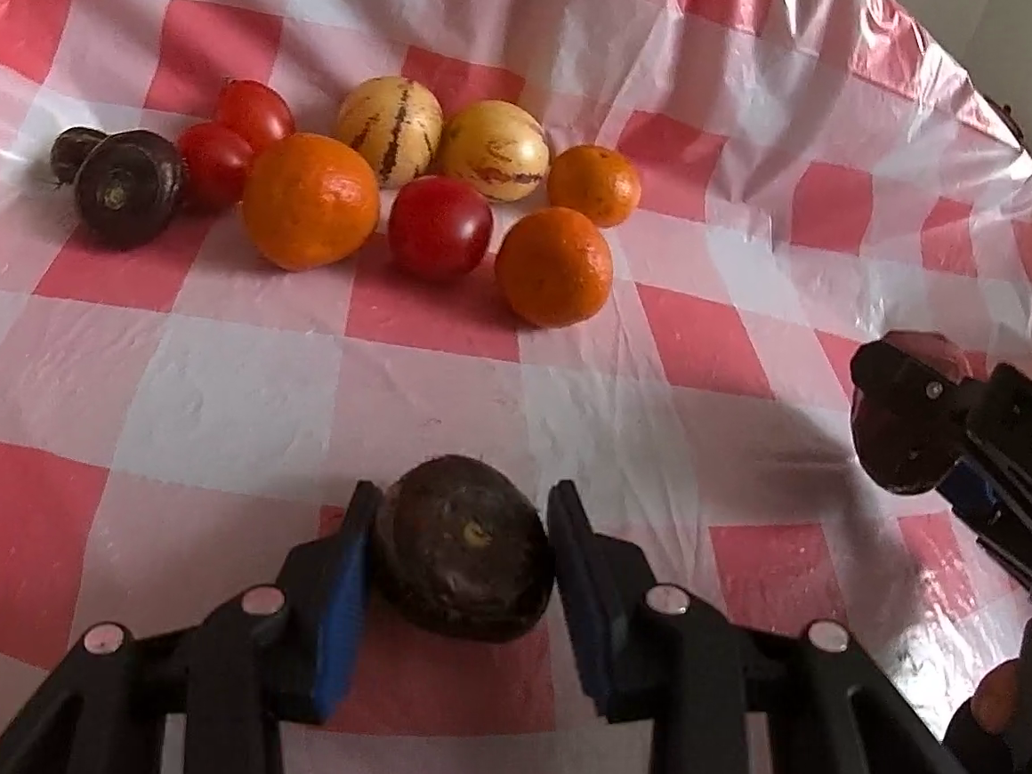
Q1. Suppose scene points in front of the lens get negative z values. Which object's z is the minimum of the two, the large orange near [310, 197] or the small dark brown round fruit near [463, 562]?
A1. the large orange

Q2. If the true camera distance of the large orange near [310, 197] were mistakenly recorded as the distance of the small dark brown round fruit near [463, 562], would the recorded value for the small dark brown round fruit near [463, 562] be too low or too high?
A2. too high

